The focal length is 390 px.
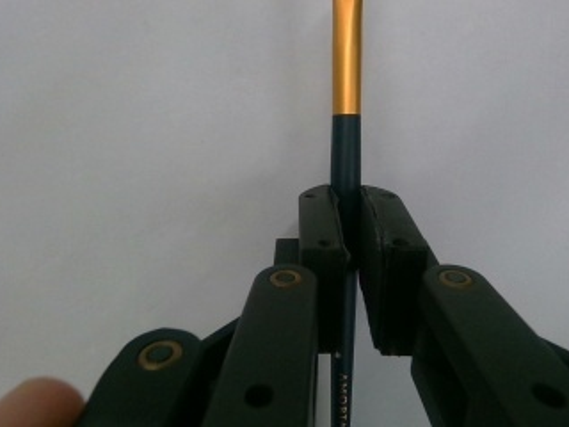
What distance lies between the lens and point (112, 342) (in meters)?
0.125

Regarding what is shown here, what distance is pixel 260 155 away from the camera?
0.121 meters

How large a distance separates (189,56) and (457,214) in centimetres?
9.9

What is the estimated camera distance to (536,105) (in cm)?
12.3

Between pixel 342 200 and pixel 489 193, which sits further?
pixel 489 193

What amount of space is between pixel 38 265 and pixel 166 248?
39 millimetres

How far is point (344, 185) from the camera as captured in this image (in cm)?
10.3

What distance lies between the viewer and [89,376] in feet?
0.411

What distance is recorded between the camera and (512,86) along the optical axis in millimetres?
122

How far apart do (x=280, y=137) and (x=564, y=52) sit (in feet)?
0.325

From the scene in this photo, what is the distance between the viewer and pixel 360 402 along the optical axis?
0.133 meters

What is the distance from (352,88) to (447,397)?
71 mm

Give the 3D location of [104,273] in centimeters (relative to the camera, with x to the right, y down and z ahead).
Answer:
(-5.6, 1.8, 12.2)

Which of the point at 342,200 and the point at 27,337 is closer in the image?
the point at 342,200

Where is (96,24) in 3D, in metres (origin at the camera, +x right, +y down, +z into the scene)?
(-0.055, -0.056, 0.116)

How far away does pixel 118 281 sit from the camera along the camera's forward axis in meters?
0.123

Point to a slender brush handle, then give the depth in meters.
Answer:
[345, 152], 0.101 meters
